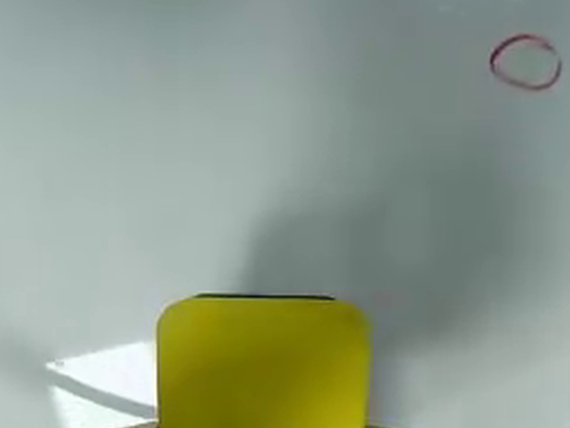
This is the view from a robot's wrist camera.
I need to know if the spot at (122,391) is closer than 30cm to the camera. Yes
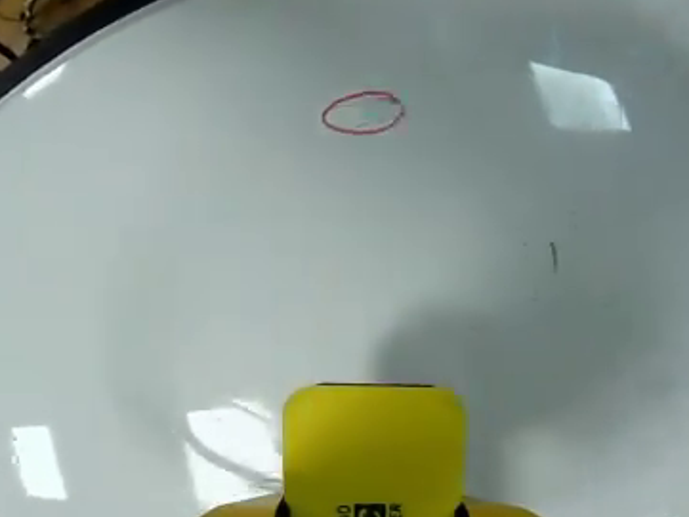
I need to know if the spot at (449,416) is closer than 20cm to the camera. Yes
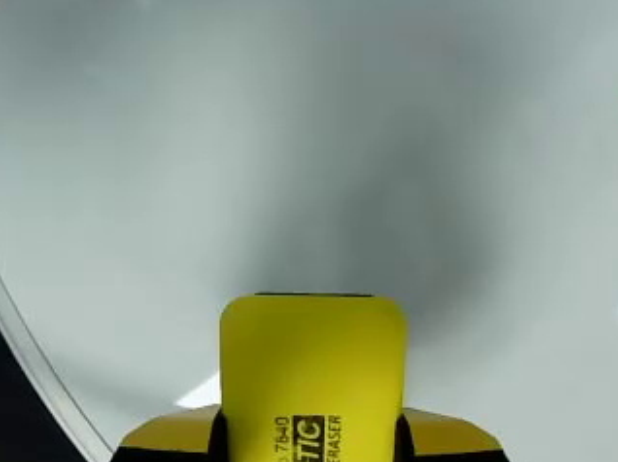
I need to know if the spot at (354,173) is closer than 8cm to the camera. No
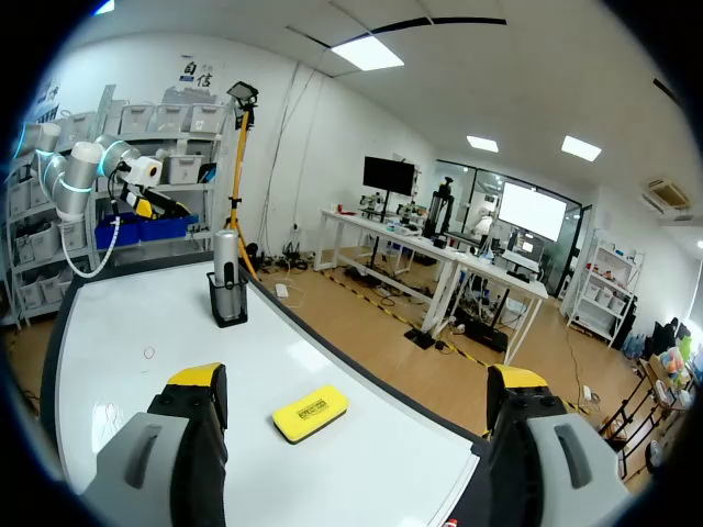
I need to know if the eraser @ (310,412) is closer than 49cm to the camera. Yes
